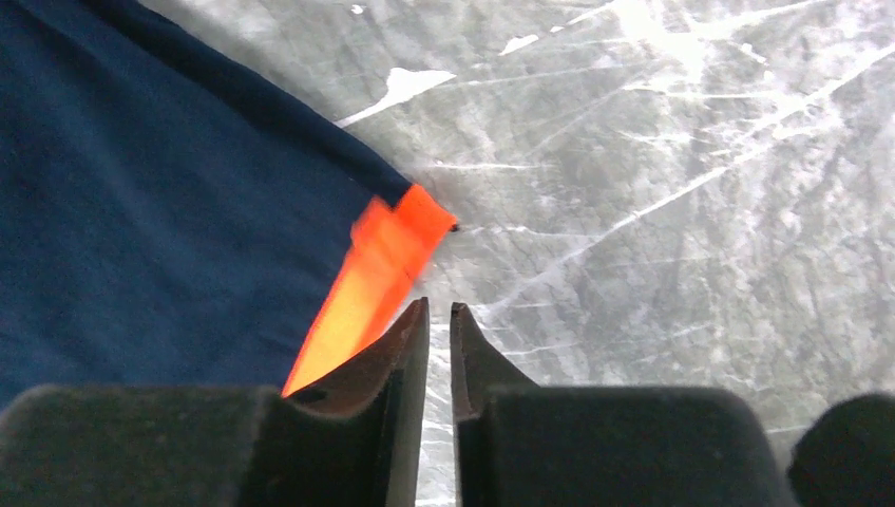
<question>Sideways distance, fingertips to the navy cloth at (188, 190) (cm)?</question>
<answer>8.5 centimetres left</answer>
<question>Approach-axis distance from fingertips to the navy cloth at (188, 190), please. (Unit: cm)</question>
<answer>3.3 centimetres</answer>
